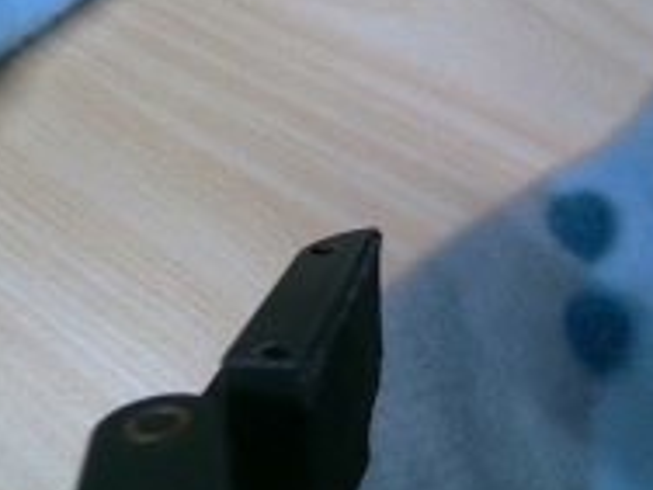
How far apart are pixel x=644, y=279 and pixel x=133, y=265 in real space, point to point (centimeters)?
10.5 centimetres
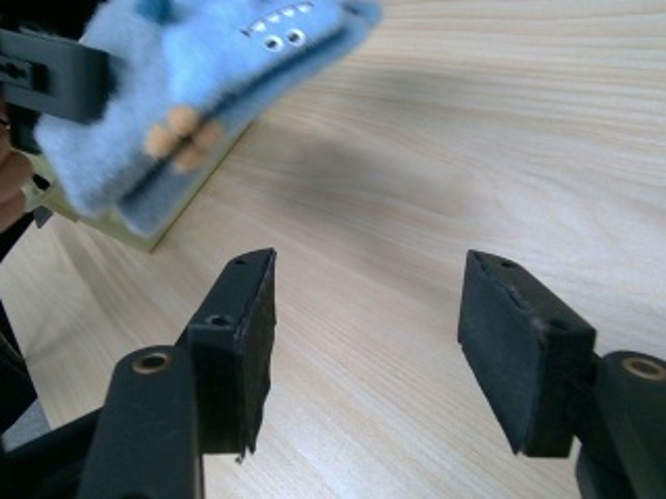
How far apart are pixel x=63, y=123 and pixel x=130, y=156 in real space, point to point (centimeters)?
3.3 centimetres
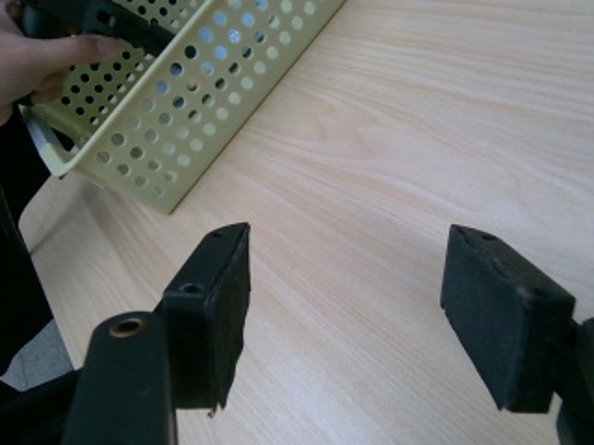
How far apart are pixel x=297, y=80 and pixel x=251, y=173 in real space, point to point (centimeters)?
8.3 centimetres
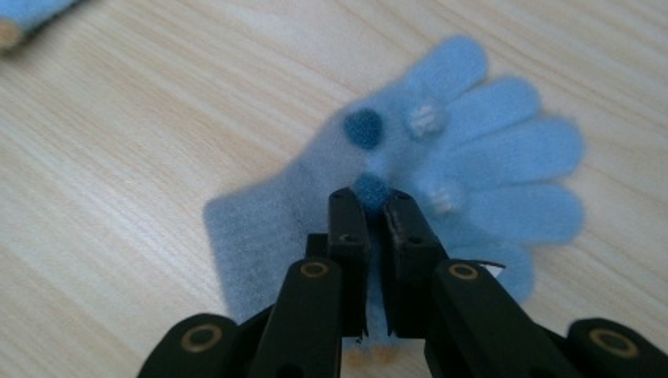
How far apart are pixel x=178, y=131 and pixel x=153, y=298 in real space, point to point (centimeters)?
6.0 centimetres
